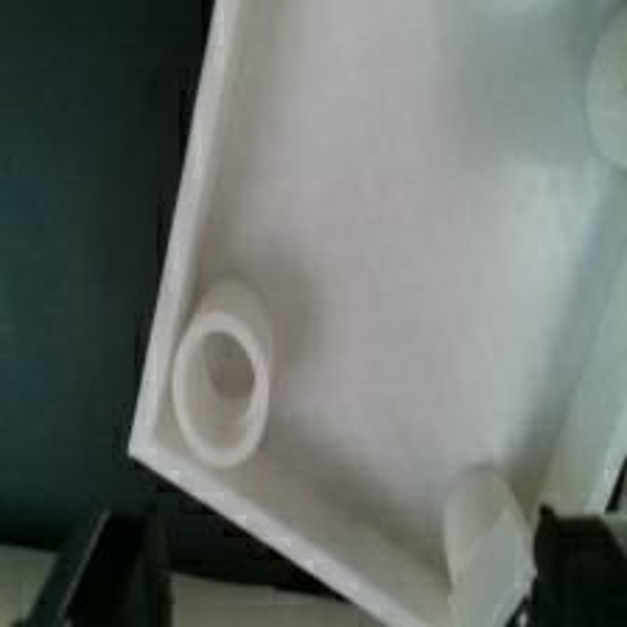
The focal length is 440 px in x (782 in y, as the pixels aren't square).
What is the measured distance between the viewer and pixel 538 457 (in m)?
0.192

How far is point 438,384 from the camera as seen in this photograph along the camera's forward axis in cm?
18.5

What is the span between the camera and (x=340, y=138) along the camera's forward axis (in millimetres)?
167

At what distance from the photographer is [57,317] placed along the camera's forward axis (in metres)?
0.178

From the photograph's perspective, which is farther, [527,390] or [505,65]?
[527,390]

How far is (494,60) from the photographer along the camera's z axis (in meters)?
0.164

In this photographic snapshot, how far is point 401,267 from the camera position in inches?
6.95

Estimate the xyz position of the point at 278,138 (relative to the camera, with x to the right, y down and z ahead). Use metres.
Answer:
(-0.015, -0.036, 0.167)

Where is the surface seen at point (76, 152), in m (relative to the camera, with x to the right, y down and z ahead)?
(-0.091, -0.033, 0.167)

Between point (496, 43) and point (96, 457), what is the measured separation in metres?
0.185

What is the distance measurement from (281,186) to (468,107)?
2.86 inches

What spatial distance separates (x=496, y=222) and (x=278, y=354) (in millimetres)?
92

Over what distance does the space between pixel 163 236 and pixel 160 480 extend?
6.0cm

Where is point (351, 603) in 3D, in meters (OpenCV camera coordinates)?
(0.015, 0.074, 0.199)

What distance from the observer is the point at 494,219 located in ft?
0.572

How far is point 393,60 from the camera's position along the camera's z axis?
163 mm

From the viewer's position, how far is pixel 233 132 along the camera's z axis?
0.543ft

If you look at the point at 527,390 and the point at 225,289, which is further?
the point at 527,390

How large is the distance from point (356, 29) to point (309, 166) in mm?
33

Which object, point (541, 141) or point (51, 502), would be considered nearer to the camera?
point (541, 141)
